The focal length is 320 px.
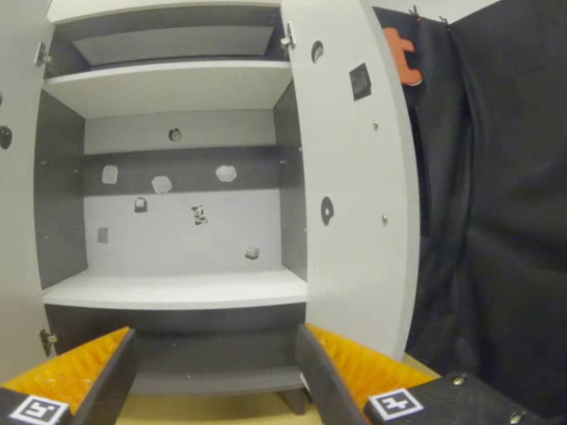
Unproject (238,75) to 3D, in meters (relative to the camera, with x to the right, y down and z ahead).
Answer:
(-0.074, -0.292, 0.520)

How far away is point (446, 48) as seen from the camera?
3.414 feet

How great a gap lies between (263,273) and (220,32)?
634 mm

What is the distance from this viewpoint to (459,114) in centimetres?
103.2

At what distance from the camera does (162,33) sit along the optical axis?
0.540 meters

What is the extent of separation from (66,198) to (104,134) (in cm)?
24.0

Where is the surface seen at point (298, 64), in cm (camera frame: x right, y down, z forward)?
(3.8, -28.1, 46.8)

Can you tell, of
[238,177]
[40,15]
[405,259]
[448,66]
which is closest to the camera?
[405,259]

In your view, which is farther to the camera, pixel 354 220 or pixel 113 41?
pixel 113 41

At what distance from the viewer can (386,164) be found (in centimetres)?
27.8

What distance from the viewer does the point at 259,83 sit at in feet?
1.912

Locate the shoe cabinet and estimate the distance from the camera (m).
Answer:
(171, 289), 0.529 m

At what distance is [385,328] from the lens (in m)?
0.275

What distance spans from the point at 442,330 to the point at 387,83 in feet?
3.852

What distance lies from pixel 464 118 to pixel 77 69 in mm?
1333

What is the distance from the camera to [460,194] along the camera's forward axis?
1.026 meters

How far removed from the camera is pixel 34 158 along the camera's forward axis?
41.8 centimetres

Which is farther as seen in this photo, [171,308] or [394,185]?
[171,308]
